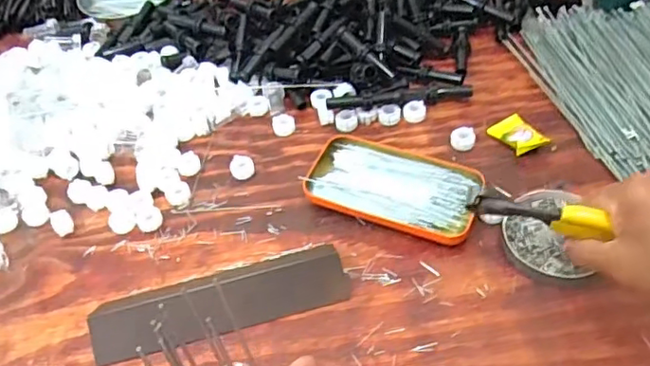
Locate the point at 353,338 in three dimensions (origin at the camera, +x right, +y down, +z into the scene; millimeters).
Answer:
(21, 114, 421)

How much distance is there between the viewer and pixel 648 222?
0.341 m

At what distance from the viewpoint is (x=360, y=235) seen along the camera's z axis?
18.84 inches

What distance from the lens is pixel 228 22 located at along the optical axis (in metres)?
0.627

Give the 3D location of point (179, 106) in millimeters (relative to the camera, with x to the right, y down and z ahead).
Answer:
(-151, -79, 591)

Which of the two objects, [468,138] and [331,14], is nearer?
[468,138]

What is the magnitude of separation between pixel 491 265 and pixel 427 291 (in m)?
0.056

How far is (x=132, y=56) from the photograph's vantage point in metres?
0.657

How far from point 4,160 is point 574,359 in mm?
525

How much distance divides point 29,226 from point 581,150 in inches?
19.82

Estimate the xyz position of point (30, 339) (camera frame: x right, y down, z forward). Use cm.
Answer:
(-23.3, 12.4, 45.1)

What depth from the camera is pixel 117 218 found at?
1.674 ft

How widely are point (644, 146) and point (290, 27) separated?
352 millimetres

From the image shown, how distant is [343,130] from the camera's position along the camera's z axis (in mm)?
559

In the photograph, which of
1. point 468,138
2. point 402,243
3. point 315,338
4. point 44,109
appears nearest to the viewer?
point 315,338

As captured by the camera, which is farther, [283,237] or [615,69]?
[615,69]

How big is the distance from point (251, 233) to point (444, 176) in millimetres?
174

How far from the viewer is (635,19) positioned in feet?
1.923

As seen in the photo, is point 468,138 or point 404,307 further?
point 468,138

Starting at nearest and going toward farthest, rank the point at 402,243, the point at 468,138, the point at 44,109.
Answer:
the point at 402,243 → the point at 468,138 → the point at 44,109

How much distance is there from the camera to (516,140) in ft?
1.676

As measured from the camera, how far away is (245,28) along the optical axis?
0.620 meters

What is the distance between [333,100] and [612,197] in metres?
0.273
